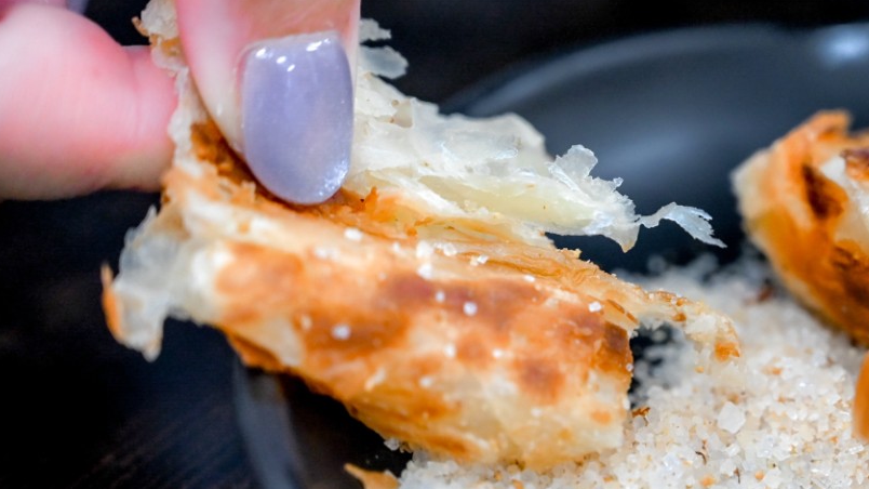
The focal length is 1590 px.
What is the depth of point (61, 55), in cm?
12.1
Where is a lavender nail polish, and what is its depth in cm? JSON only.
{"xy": [297, 115], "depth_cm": 12.5}
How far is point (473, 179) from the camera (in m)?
0.14
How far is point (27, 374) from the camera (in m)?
0.15
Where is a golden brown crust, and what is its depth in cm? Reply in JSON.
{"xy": [395, 301], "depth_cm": 12.4}
